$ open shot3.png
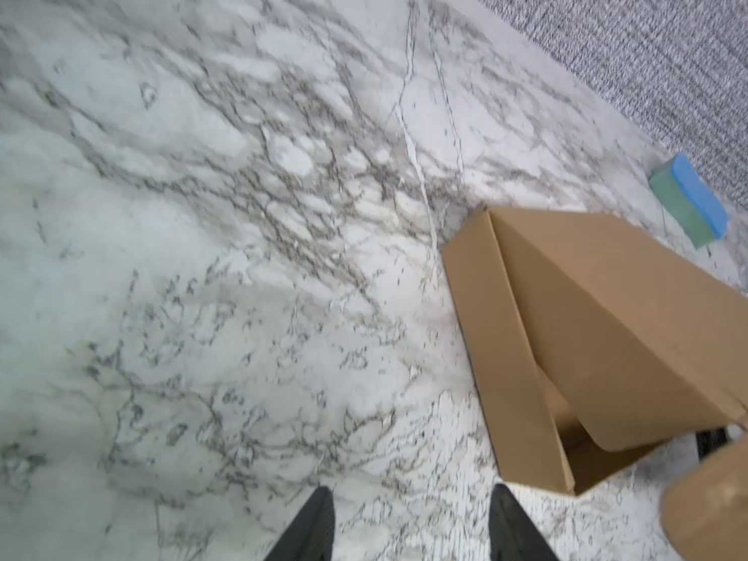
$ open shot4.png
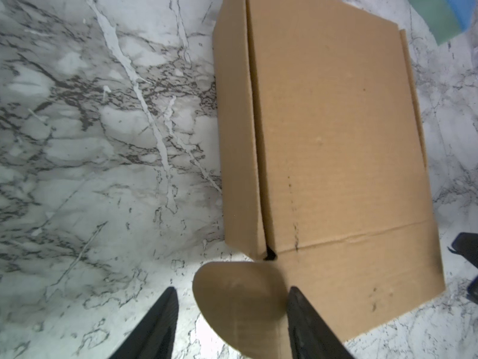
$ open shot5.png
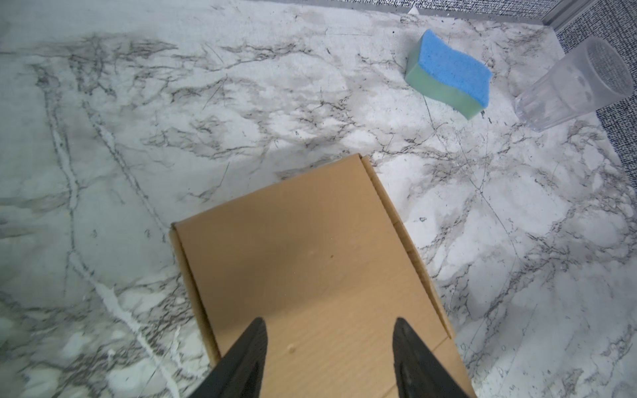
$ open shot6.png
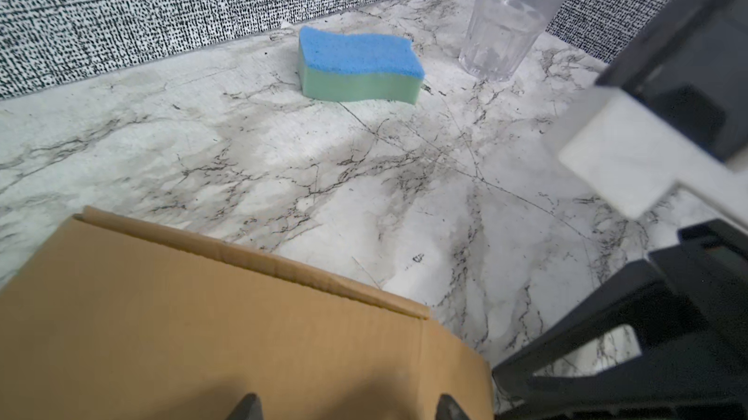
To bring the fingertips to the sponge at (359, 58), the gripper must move 1.4 cm right, 9.4 cm up and 25.2 cm forward.
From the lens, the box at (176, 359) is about 10.6 cm away.
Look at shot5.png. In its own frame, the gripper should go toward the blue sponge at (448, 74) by 15.4 cm right and 10.0 cm up.
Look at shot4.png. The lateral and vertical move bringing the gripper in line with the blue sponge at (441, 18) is 28.9 cm right and 15.4 cm up.
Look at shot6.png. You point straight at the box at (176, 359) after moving 5.7 cm left and 0.5 cm up.
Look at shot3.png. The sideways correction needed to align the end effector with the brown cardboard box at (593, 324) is 8.8 cm right.
